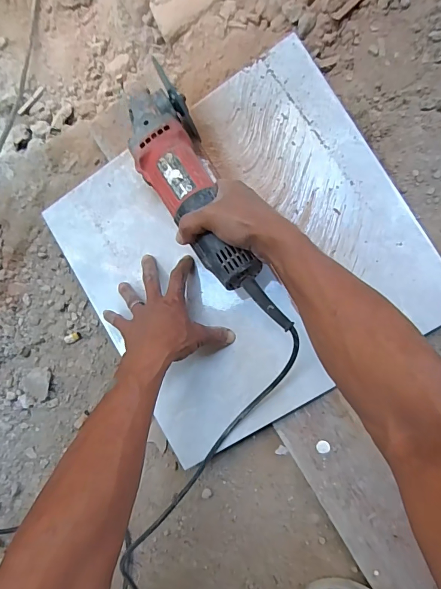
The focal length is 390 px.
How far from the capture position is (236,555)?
0.482 metres

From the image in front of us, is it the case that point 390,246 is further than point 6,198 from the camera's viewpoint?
No

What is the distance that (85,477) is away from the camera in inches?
10.53

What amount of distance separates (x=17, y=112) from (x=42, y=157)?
0.176m

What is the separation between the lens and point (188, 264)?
497mm

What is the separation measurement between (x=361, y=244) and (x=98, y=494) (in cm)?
38.6

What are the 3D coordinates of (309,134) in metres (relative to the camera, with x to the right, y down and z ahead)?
(0.110, -0.191, 0.505)

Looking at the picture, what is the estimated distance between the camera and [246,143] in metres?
0.524

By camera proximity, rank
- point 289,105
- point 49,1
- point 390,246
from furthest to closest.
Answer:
point 49,1
point 289,105
point 390,246

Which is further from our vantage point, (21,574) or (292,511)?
(292,511)

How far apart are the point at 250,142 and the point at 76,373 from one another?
0.391m

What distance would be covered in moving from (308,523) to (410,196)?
16.85 inches

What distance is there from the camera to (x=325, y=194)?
49.0 cm

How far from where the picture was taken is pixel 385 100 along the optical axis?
1.641ft

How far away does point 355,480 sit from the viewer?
0.446 meters

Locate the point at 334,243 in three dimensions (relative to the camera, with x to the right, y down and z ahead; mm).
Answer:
(139, -59, 480)

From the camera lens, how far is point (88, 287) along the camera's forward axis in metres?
0.543

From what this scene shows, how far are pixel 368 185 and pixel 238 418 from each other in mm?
321

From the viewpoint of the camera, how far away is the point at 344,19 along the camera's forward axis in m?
0.530

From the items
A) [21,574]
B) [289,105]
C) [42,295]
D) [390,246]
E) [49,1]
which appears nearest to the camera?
[21,574]

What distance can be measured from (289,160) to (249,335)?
0.222 meters

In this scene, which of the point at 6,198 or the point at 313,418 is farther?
the point at 6,198

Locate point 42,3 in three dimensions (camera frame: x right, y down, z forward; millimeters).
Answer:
(-315, -508, 795)
